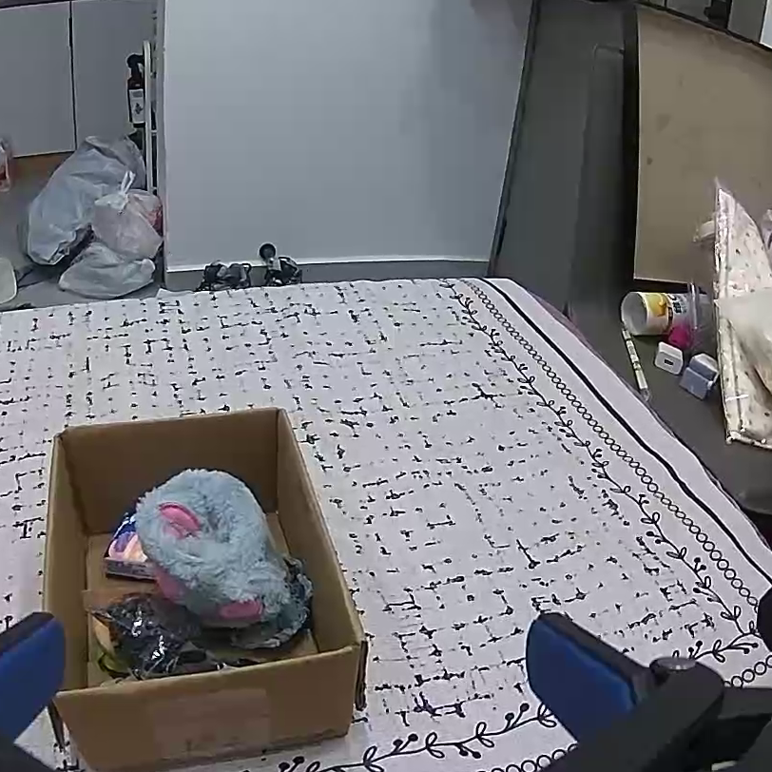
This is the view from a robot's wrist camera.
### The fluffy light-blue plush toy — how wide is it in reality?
Approx. 6.8 centimeters.

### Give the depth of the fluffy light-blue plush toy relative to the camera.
Approx. 41.8 centimeters.

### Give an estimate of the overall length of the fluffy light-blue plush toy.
Approx. 12.0 centimeters.

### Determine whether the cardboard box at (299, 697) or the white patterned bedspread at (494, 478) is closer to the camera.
The cardboard box.

